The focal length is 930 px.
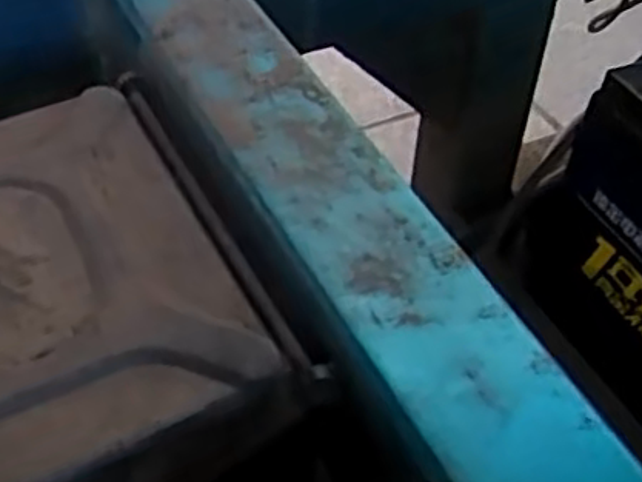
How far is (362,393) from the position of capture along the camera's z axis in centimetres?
23.8

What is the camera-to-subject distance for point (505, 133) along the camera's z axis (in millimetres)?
565

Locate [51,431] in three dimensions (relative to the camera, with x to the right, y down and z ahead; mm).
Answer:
(-67, 48, 234)

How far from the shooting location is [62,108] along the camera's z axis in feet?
1.07

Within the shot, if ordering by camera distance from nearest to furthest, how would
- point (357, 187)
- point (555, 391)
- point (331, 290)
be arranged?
point (555, 391)
point (331, 290)
point (357, 187)

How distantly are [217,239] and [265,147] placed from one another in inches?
1.35

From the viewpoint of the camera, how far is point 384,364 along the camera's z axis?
24.0 centimetres

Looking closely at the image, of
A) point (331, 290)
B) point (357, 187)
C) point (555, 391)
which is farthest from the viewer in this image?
point (357, 187)

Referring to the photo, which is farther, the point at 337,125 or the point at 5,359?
the point at 337,125

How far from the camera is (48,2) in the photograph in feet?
1.25

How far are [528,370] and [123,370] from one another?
106 millimetres

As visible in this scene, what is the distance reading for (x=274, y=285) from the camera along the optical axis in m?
0.27

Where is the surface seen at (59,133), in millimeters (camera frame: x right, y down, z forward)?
(-88, -36, 319)

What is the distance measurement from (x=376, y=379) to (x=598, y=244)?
1.055 ft

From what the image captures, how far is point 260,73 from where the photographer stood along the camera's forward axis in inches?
13.00

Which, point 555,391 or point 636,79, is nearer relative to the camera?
point 555,391

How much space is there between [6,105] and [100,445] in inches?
7.72

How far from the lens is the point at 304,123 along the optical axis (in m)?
0.31

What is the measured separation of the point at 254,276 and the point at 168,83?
0.09m

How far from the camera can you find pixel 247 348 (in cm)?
25.0

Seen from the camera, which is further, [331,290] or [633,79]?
[633,79]

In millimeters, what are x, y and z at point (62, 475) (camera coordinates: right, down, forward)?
(-63, 57, 227)
